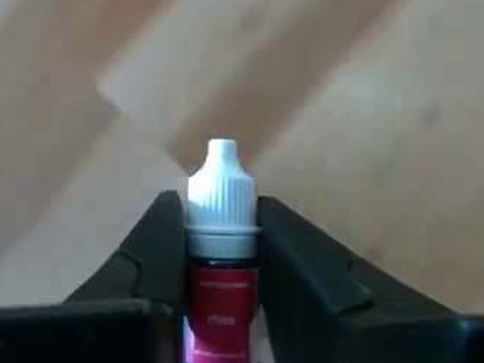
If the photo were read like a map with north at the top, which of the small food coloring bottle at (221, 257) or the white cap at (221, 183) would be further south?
The small food coloring bottle.
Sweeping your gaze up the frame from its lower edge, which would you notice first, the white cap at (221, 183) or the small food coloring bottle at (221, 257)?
The small food coloring bottle.
